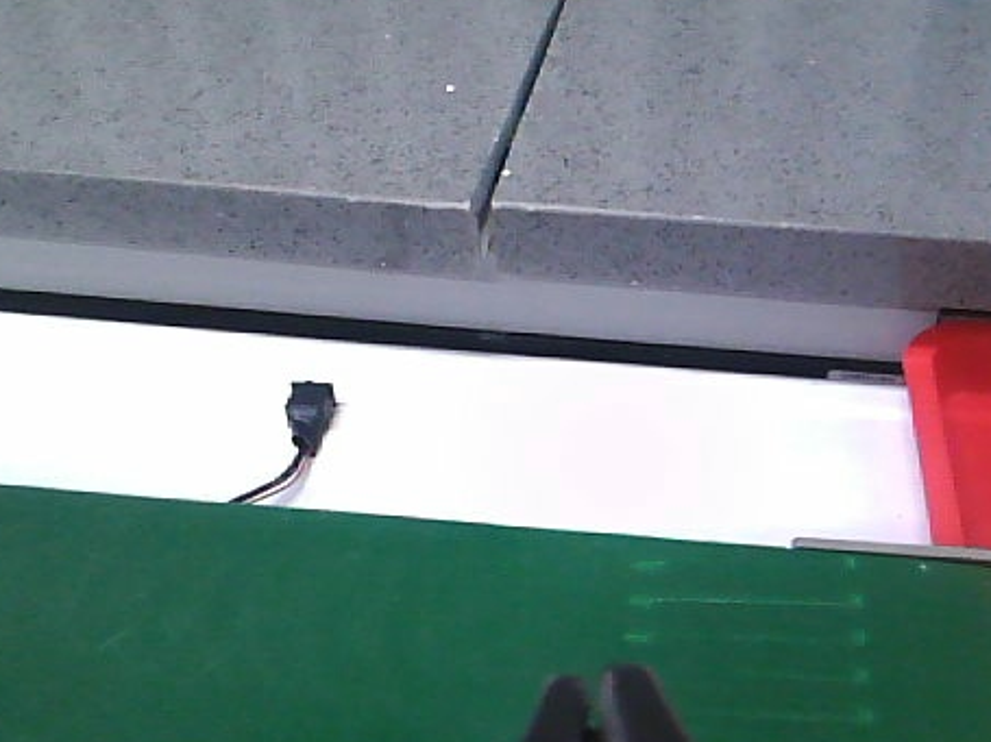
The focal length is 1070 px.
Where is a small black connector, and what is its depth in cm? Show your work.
Location: (312, 403)
Edges: (298, 448), (318, 383)
Size in pixels = √((318 − 298)² + (448 − 383)²) = 68 px
True size ≈ 3.3 cm
Distance from the camera = focal length × true size ÷ size in pixels = 1070 × 3.3 ÷ 68 = 51.9 cm
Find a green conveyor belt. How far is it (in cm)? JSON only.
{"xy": [225, 708], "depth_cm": 34.1}
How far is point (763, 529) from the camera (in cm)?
48.3
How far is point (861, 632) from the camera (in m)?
0.359
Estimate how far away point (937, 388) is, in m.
0.518
